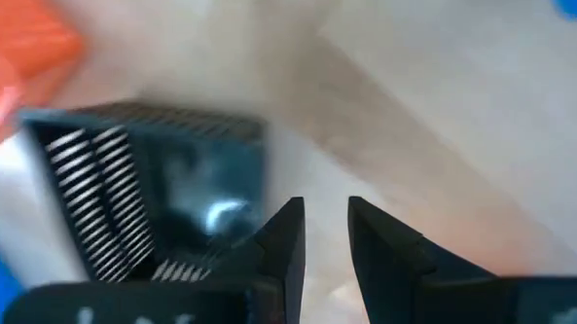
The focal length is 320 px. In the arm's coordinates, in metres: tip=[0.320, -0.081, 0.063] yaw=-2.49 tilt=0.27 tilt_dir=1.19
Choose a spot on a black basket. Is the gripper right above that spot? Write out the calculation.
Black basket: pixel (156, 167)
Where the gripper would land: (350, 134)
Offset right in the picture ≈ -0.119 m
Offset up in the picture ≈ -0.031 m
Picture right, in the arm's axes = (cos(yaw), sin(yaw)) = (cos(-2.49), sin(-2.49)) = (-0.795, -0.606)
Picture up, in the arm's axes = (-sin(yaw), cos(yaw)) = (0.606, -0.795)
Move = offset right × picture right + offset up × picture up = -0.119 × (-0.795, -0.606) + (-0.031) × (0.606, -0.795) = (0.076, 0.097) m
Target = tip + move = (0.320, -0.081) + (0.076, 0.097) = (0.396, 0.016) m
Distance to move = √(0.076² + 0.097²) = 0.123 m
Lined up (within 0.02 m)? 0.123 ≥ 0.02, so no
